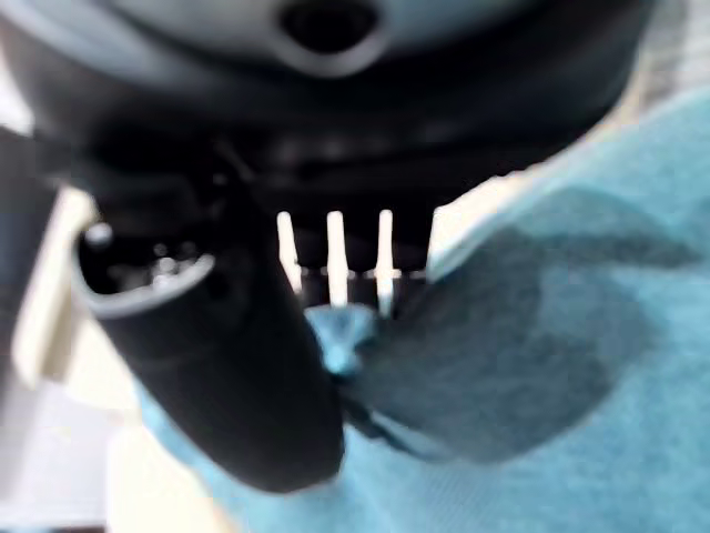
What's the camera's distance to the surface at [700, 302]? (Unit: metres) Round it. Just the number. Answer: 0.08
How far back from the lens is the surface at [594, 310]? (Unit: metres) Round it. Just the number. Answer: 0.09
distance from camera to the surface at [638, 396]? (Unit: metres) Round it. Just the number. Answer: 0.08
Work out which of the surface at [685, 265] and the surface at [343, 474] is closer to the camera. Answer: surface at [685, 265]
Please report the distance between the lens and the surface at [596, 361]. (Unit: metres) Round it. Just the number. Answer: 0.08
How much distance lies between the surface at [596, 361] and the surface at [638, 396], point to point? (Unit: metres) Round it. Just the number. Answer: 0.01
